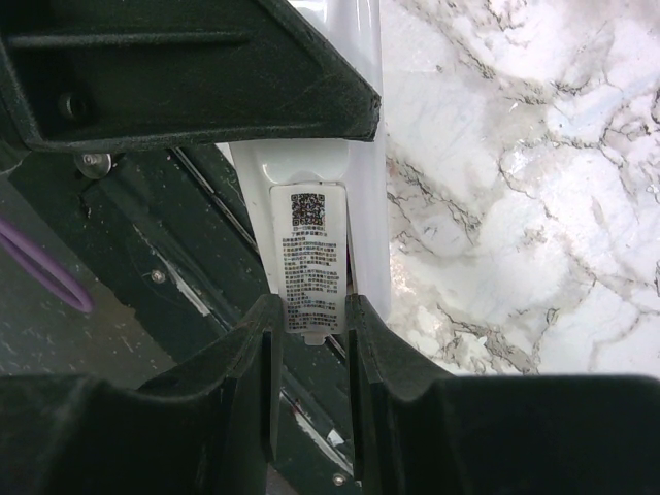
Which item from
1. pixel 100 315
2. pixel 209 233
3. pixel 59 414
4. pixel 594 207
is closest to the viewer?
pixel 59 414

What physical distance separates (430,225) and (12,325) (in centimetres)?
38.3

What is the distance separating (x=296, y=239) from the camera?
136 mm

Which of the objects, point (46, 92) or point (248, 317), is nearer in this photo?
point (46, 92)

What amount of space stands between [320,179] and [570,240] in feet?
0.716

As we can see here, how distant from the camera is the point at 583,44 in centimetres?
23.4

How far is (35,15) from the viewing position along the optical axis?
0.279ft

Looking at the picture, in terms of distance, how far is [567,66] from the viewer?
0.782ft

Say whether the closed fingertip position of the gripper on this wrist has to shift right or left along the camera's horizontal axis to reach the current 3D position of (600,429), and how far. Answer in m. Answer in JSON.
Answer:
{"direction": "right", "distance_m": 0.027}

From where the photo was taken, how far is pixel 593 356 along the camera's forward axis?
293mm

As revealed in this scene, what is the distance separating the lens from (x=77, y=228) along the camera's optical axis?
324 millimetres

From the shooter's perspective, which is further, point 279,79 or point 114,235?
point 114,235

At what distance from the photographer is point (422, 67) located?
0.823ft

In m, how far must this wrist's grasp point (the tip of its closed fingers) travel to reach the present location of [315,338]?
0.017

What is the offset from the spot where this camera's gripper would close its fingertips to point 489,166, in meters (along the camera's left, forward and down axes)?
(-0.108, 0.114, -0.074)

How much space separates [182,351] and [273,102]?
11.78 inches

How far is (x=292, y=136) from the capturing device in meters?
0.104

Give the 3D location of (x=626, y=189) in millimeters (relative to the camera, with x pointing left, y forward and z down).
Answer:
(-187, 255, -38)

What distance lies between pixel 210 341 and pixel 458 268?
20.8cm

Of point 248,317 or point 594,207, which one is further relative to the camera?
point 594,207

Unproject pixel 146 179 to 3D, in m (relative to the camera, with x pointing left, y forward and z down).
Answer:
(0.141, 0.305, -0.053)

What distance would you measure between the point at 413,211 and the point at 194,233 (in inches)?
6.55

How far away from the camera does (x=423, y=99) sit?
257mm

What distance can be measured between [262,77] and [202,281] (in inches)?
9.95

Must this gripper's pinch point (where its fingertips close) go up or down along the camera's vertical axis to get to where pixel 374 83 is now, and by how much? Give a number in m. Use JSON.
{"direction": "up", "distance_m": 0.065}

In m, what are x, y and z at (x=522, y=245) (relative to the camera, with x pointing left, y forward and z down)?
(-0.130, 0.276, -0.002)

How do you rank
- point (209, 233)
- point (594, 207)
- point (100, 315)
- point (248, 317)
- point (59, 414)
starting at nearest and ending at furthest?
point (59, 414) < point (248, 317) < point (594, 207) < point (209, 233) < point (100, 315)
